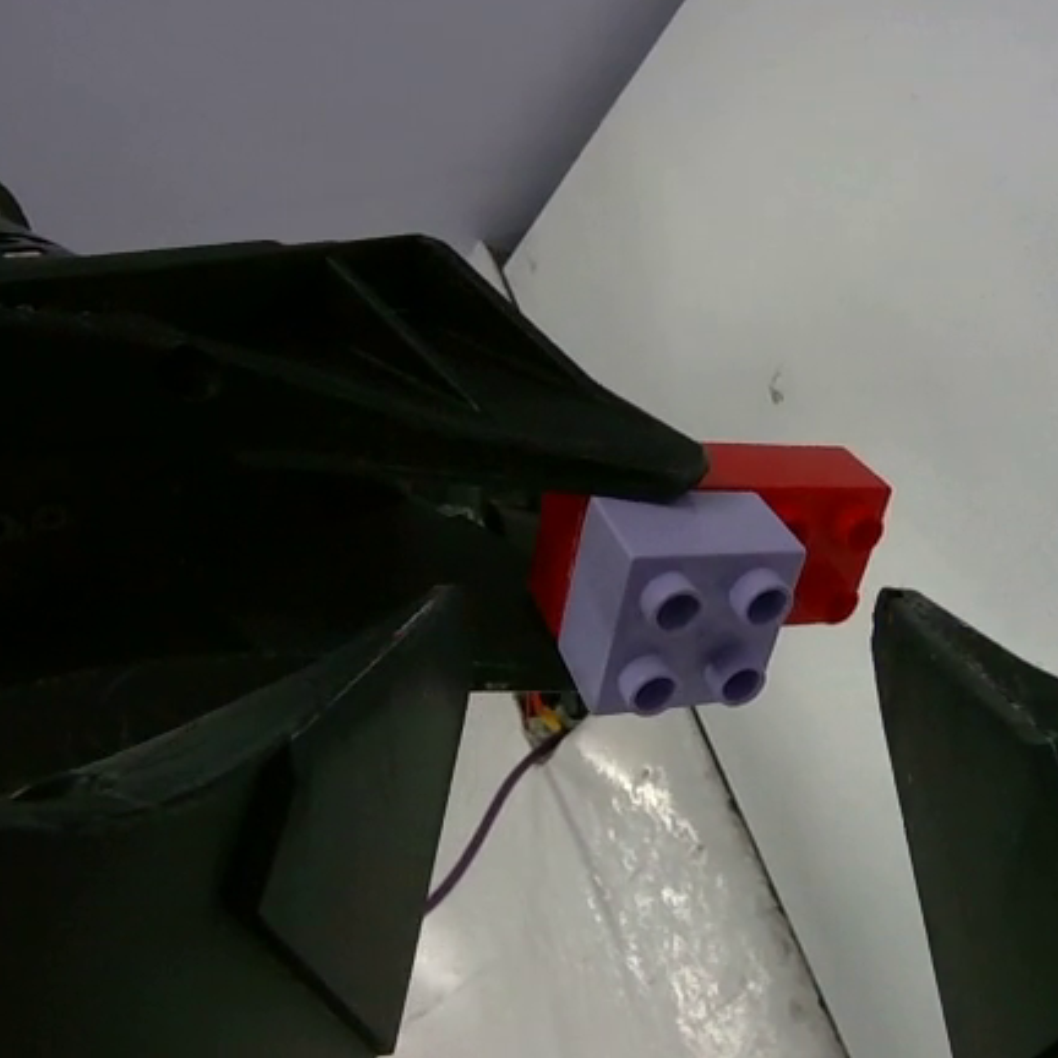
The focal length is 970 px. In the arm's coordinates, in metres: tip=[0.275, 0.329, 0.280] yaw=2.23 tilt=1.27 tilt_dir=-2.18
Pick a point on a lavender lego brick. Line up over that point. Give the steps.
Lavender lego brick: at (682, 586)
Spot straight below the gripper: (670, 606)
Offset right in the picture: about 0.005 m
Offset up in the picture: about 0.001 m
Picture right, in the arm's axes = (cos(yaw), sin(yaw)) = (cos(2.23), sin(2.23)) = (-0.612, 0.790)
Picture up, in the arm's axes = (-sin(yaw), cos(yaw)) = (-0.790, -0.612)
Move = offset right * picture right + offset up * picture up = 0.005 * (-0.612, 0.790) + 0.001 * (-0.790, -0.612) = (-0.004, 0.003) m
New position = tip + move = (0.275, 0.329) + (-0.004, 0.003) = (0.271, 0.332) m
Distance to move = sqrt((-0.004)^2 + 0.003^2) = 0.005 m
Lined up before moving (within 0.02 m)? 0.005 < 0.02, so yes
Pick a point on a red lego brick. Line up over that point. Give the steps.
Red lego brick: at (829, 498)
Spot straight below the gripper: (670, 606)
Offset right in the picture: about 0.003 m
Offset up in the picture: about 0.023 m
Picture right, in the arm's axes = (cos(yaw), sin(yaw)) = (cos(2.23), sin(2.23)) = (-0.612, 0.790)
Picture up, in the arm's axes = (-sin(yaw), cos(yaw)) = (-0.790, -0.612)
Move = offset right * picture right + offset up * picture up = 0.003 * (-0.612, 0.790) + 0.023 * (-0.790, -0.612) = (-0.020, -0.012) m
New position = tip + move = (0.275, 0.329) + (-0.020, -0.012) = (0.255, 0.317) m
Distance to move = sqrt((-0.020)^2 + (-0.012)^2) = 0.023 m
Lined up before moving (within 0.02 m)? 0.023 >= 0.02, so no
